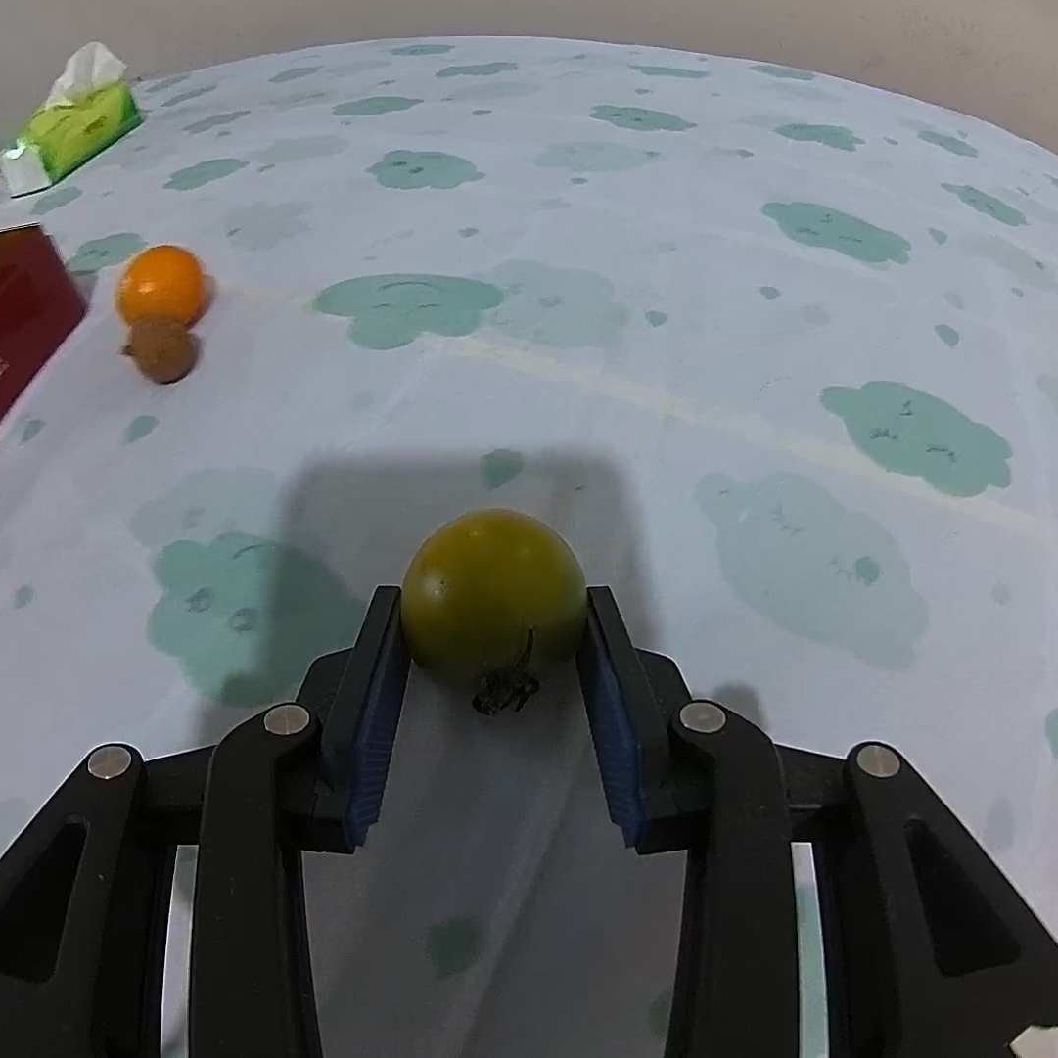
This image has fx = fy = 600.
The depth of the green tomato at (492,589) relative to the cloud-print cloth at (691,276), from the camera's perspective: closer.
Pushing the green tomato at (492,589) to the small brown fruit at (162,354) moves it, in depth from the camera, farther
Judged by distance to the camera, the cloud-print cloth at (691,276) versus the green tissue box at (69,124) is closer.
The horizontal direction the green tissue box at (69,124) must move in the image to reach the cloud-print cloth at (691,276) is right.
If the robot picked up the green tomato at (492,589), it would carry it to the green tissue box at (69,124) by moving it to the left in the frame.
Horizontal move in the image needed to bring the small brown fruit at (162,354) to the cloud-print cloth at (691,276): right.
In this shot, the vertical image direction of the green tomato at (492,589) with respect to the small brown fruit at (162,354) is down.
